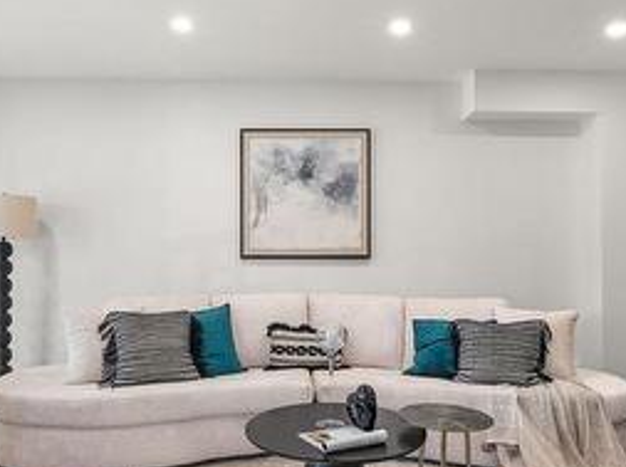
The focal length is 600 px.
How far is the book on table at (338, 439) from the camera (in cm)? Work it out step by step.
Edge pixels: (303, 442), (385, 430)
Actual size ≈ 35.3 cm
Apparent size = √((385 - 303)² + (442 - 430)²) = 83 px
Depth = focal length · actual size / apparent size = 600 · 35.3 / 83 = 255.2 cm
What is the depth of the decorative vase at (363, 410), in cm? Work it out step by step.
Edge pixels: (363, 383), (363, 430)
Actual size ≈ 21.1 cm
Apparent size = 430 - 383 = 47 px
Depth = focal length · actual size / apparent size = 600 · 21.1 / 47 = 269.4 cm
